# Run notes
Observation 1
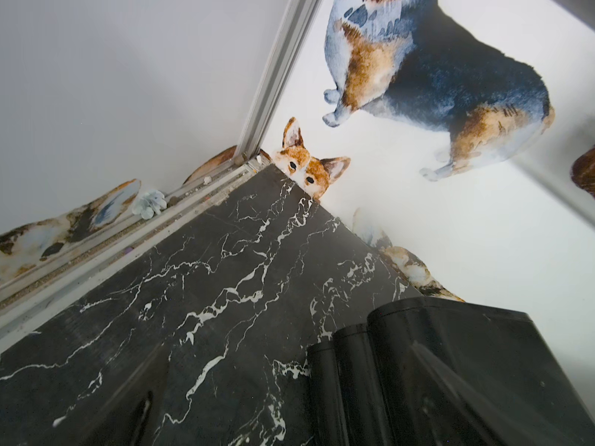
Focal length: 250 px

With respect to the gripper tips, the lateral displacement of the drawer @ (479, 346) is 146 mm to the right.
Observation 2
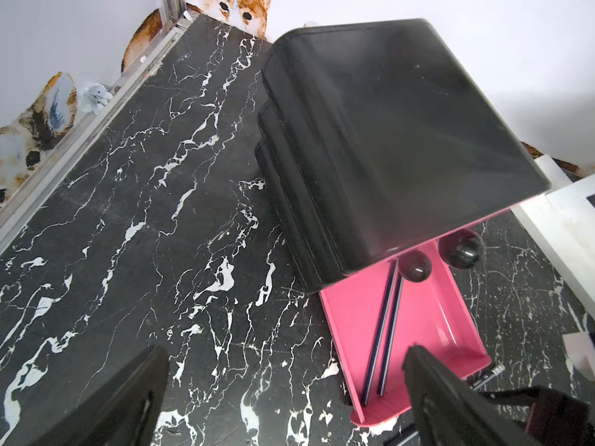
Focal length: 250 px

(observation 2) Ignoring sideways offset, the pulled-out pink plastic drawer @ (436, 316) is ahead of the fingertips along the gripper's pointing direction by 171 mm.
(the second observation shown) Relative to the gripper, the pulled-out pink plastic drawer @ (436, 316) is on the right.
